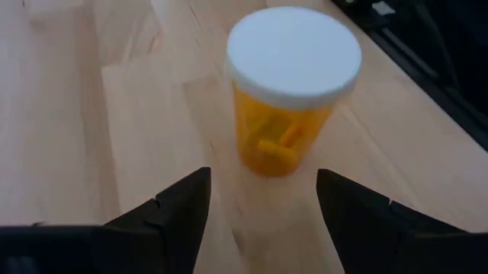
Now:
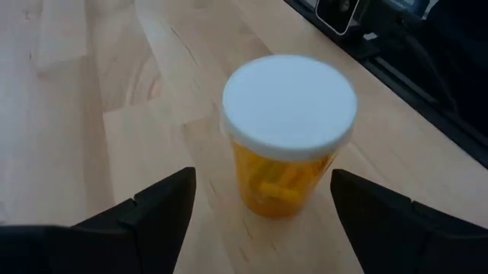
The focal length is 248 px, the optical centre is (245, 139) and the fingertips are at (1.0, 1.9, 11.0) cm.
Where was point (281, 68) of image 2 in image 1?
[287, 20]
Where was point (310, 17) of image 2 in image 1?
out of view
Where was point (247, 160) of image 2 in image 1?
[247, 114]
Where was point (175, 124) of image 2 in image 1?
[176, 83]
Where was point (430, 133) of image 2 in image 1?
[429, 108]
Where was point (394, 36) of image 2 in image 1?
[403, 4]
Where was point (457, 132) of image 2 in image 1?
[456, 109]
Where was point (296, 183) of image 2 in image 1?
[293, 142]
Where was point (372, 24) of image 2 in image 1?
out of view
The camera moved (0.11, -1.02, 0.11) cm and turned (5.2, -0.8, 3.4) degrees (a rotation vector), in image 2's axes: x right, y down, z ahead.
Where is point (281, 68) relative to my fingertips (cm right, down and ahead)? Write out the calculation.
Same point in image 1: (287, 20)
Lens distortion: small
Corrected for the turn = (287, 20) rotated by (-5.2, 0.8, -3.4) degrees = (283, 44)
Disparity in y = 44 - 68 = -24 px
Pixels from centre = 44 - 139 = -95 px
Depth = (focal length * move down - pixels from centre * move ahead) / disparity = (248 * (-1.02) - (-95) * 0.11) / (-24) = (-252.96 - (-10.45)) / (-24) = -242.51 / (-24) = 10.1 cm
Right of the camera = (x - centre x) * depth / focal length = (281 - 245) * 10.1 / 248 = 1.5 cm
Down from the camera = (y - centre y) * depth / focal length = (68 - 139) * 10.1 / 248 = -2.9 cm
From the fingertips = (right, down, depth) - fingertips = (1.5, -2.9, 10.1) - (1.0, 1.9, 11.0) = (0.5, -4.8, -0.9) cm
If I closed now, would that point be between the fingertips? no
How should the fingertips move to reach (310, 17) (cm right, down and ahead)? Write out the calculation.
Same point in image 1: out of view, so can't triangulate
Estimated depth ≈ 23.7 cm
Right of the camera ≈ 6.3 cm
Down from the camera ≈ -11.8 cm
From the fingertips = (right, down, depth) - fingertips = (6.3, -11.8, 23.7) - (1.0, 1.9, 11.0) = (5.3, -13.7, 12.7) cm
If I closed now, would that point be between the fingertips? no
